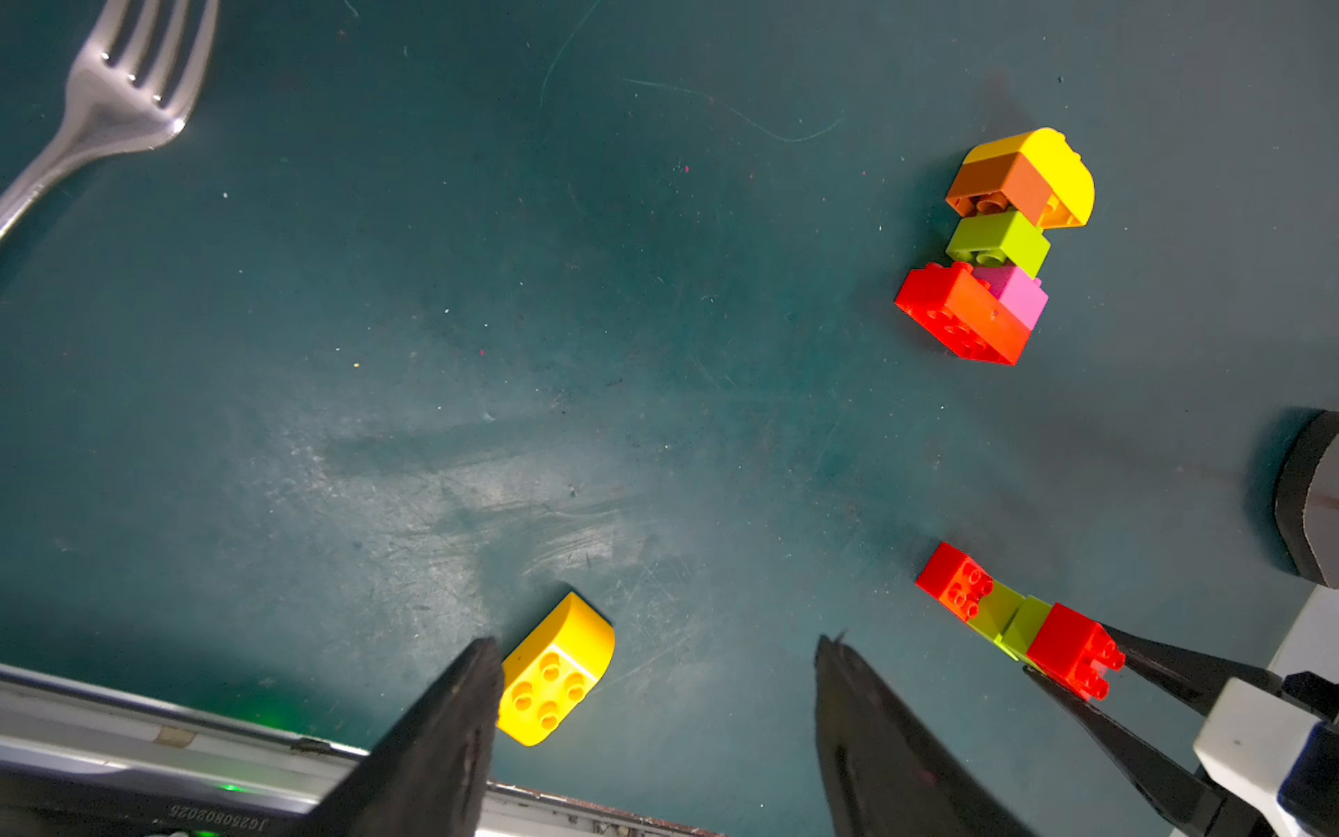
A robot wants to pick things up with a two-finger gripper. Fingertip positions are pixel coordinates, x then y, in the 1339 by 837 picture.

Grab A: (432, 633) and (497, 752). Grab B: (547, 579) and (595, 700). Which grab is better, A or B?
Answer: B

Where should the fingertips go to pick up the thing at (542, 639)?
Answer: [[509, 619], [599, 689]]

